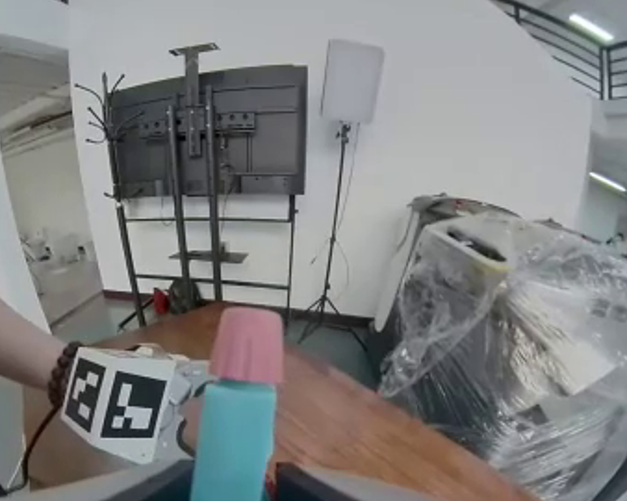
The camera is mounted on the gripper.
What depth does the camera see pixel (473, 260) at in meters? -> That's 0.52 metres.
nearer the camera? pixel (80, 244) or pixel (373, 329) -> Pixel (373, 329) is closer.
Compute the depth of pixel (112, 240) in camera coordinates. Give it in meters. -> About 1.89 metres.
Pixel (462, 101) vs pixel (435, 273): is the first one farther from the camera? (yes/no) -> Yes.
